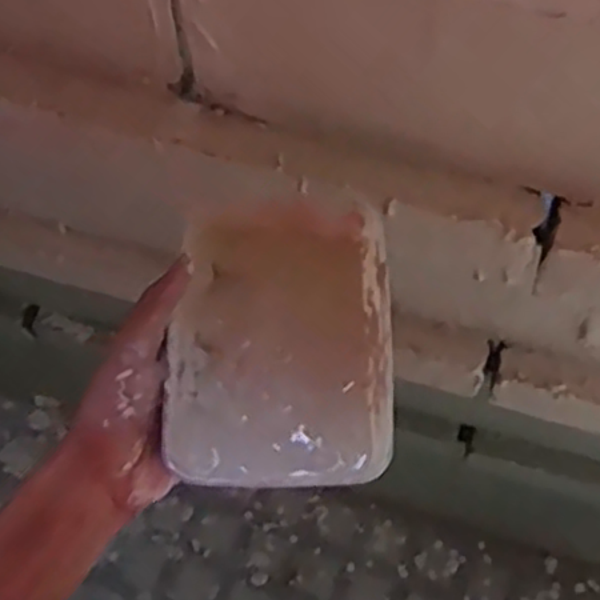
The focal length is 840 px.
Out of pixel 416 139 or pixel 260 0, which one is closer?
pixel 260 0

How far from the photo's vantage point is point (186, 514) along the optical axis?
154.2cm

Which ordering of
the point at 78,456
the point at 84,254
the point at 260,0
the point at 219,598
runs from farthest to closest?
the point at 219,598, the point at 84,254, the point at 260,0, the point at 78,456

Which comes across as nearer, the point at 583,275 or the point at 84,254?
the point at 583,275

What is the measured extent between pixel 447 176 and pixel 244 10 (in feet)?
0.599

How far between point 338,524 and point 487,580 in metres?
0.287

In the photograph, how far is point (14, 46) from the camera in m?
0.624

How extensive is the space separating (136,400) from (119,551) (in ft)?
3.926

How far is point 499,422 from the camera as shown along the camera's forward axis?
3.477ft

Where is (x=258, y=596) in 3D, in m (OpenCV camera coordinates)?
(-0.072, 0.519, 1.493)

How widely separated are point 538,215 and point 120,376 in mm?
324

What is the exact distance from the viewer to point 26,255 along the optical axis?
2.953 ft

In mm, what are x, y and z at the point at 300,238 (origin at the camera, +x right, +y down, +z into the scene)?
(1, -37, 499)

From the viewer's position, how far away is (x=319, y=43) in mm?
514

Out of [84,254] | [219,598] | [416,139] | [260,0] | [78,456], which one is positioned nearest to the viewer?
[78,456]

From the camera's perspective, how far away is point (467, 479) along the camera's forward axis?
60.61 inches

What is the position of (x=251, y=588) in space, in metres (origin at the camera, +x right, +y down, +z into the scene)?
(-0.084, 0.507, 1.499)

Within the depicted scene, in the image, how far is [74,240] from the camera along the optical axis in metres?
0.897

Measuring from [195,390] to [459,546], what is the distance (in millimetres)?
1202

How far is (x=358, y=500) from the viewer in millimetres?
1557

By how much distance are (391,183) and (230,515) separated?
3.502 ft

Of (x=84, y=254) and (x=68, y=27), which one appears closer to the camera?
(x=68, y=27)

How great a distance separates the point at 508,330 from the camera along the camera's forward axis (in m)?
0.813
